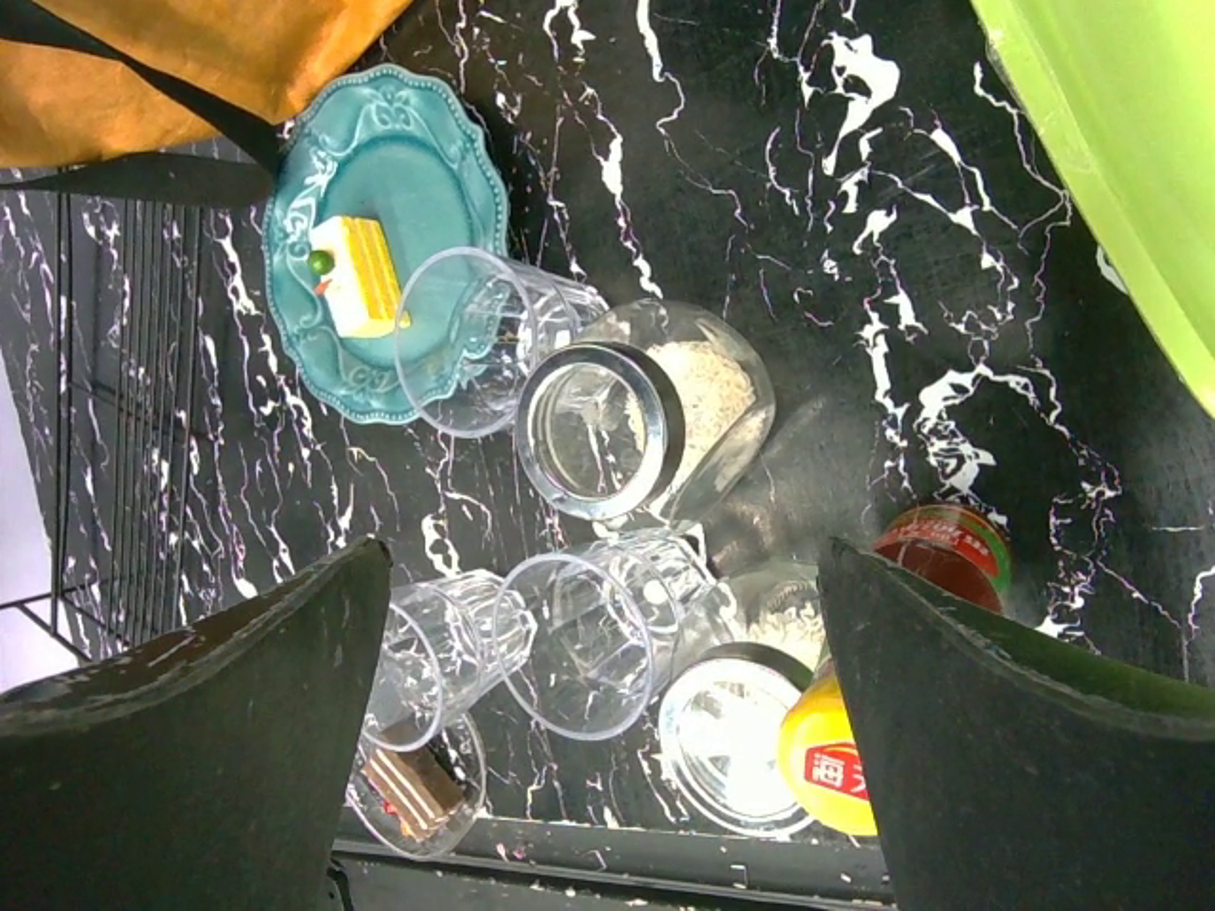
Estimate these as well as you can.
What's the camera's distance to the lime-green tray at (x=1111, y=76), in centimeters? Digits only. 26.9
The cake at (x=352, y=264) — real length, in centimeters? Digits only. 7.0
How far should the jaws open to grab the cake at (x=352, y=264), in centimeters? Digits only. 4.6
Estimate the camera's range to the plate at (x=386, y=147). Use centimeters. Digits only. 44.1
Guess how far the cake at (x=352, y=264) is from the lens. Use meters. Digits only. 0.421
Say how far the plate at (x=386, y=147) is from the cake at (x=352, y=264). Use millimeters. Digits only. 80
